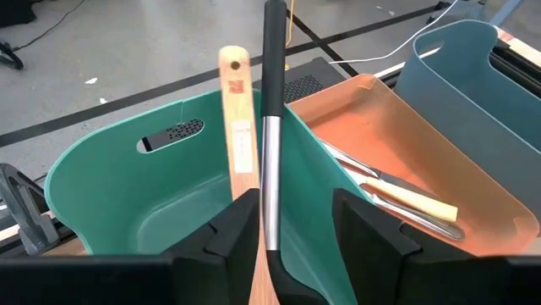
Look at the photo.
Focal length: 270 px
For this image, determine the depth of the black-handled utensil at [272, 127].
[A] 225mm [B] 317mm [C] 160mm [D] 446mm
A
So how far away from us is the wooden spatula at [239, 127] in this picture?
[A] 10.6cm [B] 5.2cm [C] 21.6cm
C
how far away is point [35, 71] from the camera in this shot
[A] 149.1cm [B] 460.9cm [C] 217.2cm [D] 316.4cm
A
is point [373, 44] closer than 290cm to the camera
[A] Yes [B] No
A
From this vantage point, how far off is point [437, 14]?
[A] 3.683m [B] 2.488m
B
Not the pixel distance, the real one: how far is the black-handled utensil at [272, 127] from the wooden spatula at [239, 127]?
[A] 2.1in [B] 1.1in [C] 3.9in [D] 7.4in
B
